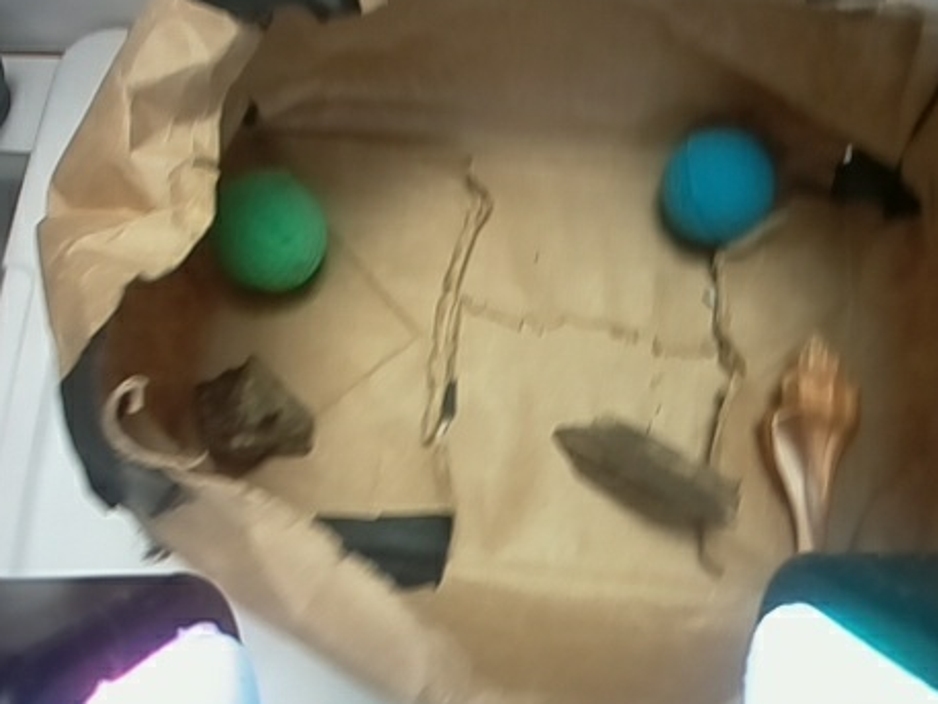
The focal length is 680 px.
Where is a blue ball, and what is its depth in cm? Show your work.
Position in the image: (719, 177)
Edge pixels: (718, 128), (718, 245)
Size in the image = 245 − 128 = 117 px
Physical size ≈ 4.1 cm
Depth = focal length × physical size ÷ size in the image = 680 × 4.1 ÷ 117 = 23.8 cm
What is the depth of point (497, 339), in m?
0.25
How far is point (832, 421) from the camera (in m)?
0.23
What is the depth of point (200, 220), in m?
0.15
